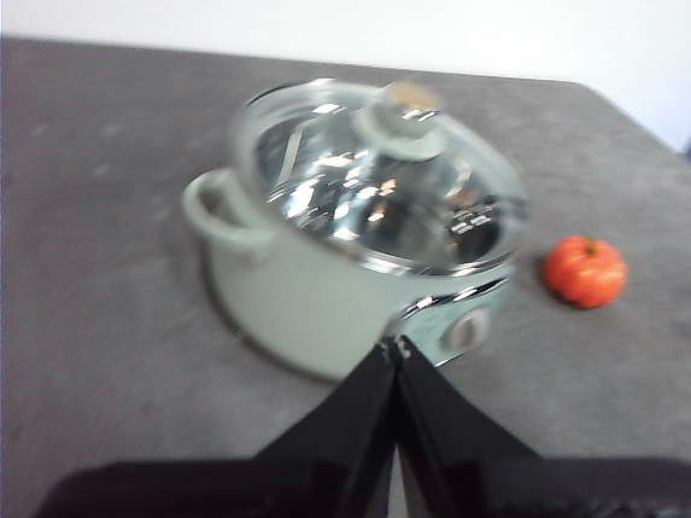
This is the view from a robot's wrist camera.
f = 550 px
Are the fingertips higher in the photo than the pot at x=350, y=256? No.
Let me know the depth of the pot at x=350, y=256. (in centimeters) 33.7 cm.
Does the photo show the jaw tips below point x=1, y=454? No.
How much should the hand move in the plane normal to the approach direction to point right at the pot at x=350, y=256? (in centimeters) Left by 2.7 cm, then down by 5.4 cm.
